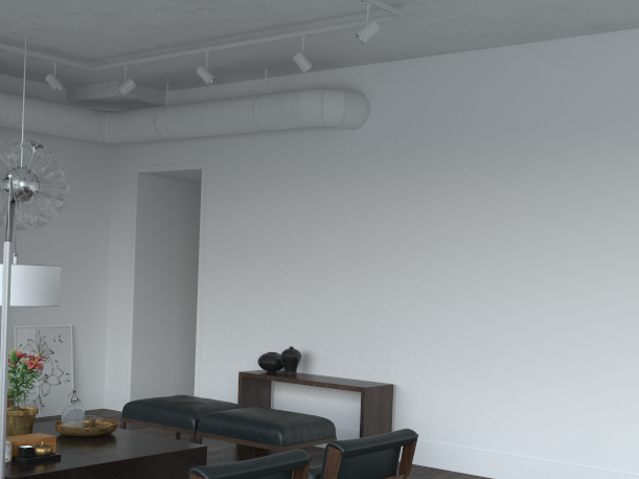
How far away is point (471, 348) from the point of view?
6955 mm

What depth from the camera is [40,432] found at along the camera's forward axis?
5.97 m

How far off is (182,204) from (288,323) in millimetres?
2482

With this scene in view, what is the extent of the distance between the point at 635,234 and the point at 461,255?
4.53 ft

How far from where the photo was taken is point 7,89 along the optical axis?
8.96 m

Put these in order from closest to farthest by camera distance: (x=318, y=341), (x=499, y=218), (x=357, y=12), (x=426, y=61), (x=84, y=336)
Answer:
1. (x=357, y=12)
2. (x=499, y=218)
3. (x=426, y=61)
4. (x=318, y=341)
5. (x=84, y=336)

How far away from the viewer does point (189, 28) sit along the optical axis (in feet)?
22.7

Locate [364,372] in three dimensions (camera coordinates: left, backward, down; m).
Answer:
(-0.37, -7.60, 1.10)

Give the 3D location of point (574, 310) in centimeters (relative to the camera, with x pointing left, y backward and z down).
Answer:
(-180, -643, 50)

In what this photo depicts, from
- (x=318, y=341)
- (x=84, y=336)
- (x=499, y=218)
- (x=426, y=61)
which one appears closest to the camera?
(x=499, y=218)

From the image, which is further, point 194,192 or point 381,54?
point 194,192

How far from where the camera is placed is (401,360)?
24.2 feet

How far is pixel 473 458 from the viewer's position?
6.87 metres

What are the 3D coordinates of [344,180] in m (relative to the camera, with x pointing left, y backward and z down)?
(-0.21, -7.84, -0.50)

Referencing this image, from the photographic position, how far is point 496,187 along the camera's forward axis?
22.6ft

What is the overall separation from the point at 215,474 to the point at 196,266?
667 cm

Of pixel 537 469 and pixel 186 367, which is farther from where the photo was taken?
pixel 186 367

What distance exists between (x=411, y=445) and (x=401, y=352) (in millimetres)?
2675

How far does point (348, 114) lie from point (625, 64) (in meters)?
2.27

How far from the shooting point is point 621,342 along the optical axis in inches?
244

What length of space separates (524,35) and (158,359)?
524 centimetres

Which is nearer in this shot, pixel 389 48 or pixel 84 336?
pixel 389 48

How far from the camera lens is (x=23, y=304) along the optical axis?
4555 millimetres
